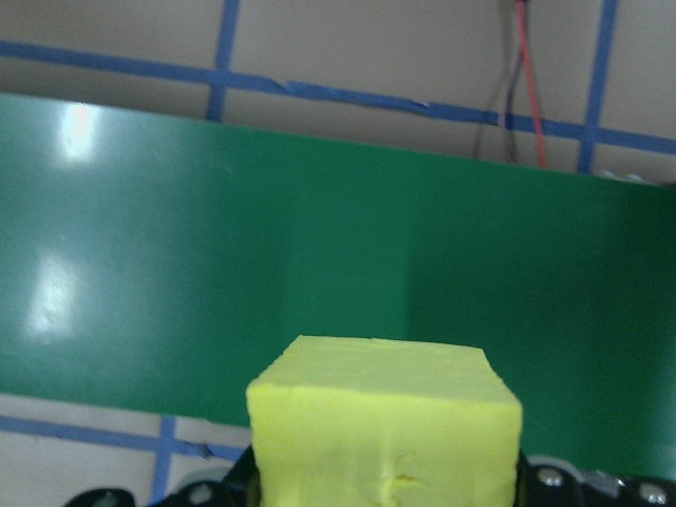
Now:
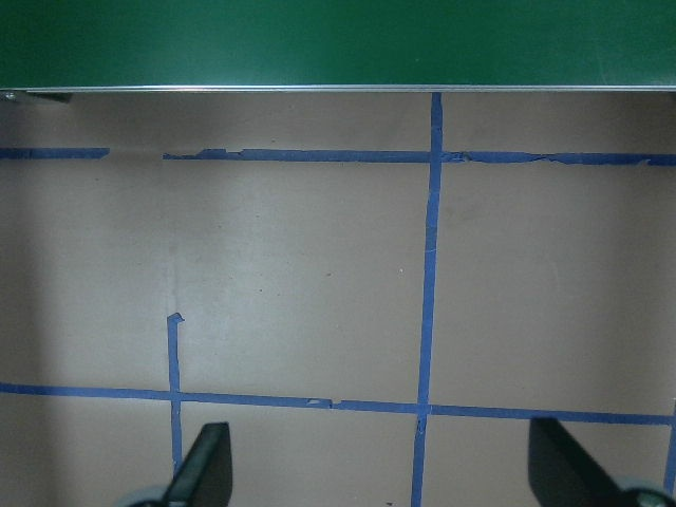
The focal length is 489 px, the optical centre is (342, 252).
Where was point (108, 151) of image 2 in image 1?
out of view
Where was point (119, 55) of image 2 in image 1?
out of view
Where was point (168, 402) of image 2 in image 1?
out of view
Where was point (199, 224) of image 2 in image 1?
out of view
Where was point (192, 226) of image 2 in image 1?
out of view
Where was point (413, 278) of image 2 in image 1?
out of view
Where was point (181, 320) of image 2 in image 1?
out of view
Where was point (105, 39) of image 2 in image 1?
out of view
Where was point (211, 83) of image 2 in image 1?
out of view
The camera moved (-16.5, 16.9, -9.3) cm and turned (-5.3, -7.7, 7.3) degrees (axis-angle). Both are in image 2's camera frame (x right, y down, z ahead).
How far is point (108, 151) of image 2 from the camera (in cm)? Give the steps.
Match in image 1: out of view, so can't triangulate
Depth by eye: about 46.1 cm
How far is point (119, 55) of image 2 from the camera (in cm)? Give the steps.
Match in image 1: out of view, so can't triangulate
Depth by eye: about 37.6 cm
